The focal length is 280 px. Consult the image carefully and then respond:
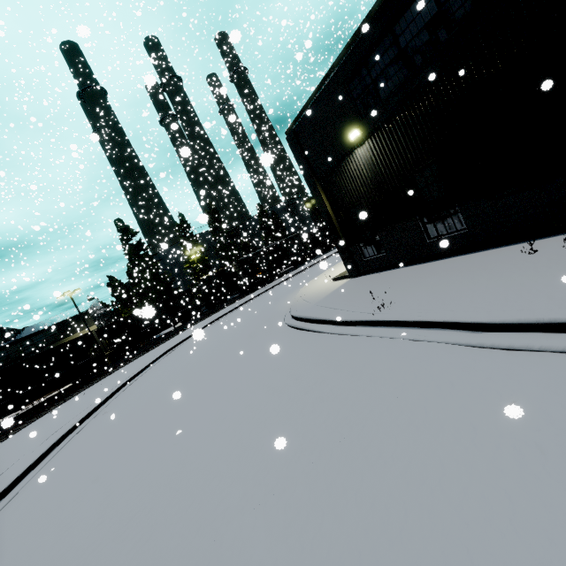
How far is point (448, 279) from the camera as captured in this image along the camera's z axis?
7.66m

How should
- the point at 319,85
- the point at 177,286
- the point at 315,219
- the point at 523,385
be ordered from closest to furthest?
the point at 523,385, the point at 319,85, the point at 177,286, the point at 315,219

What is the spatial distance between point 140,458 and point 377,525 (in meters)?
5.96

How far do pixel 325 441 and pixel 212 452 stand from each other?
2453 mm

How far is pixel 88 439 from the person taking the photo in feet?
32.6

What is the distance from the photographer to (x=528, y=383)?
355cm

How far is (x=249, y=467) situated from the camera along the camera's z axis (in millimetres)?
4473

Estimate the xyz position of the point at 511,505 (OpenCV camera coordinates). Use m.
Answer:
(1.96, 1.90, 2.42)

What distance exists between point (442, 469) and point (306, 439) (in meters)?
2.04

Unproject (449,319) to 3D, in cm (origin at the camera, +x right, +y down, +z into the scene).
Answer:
(321, 71, 545)

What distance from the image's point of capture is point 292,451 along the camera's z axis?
14.4 ft

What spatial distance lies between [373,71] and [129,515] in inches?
514

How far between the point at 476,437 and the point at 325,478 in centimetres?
184

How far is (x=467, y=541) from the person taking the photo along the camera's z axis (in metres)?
2.32

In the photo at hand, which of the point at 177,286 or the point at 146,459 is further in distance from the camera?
the point at 177,286

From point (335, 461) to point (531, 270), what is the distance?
5630 mm

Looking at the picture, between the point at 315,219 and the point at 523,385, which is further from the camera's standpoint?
the point at 315,219

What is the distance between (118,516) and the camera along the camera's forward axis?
191 inches

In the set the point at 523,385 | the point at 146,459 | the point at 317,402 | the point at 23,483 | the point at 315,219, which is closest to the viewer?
the point at 523,385

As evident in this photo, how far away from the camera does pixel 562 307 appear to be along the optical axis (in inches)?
167

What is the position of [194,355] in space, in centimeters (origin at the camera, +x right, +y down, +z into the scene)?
(-503, 408, 1602)

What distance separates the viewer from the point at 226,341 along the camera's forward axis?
15250 mm

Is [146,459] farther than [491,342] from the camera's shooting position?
Yes
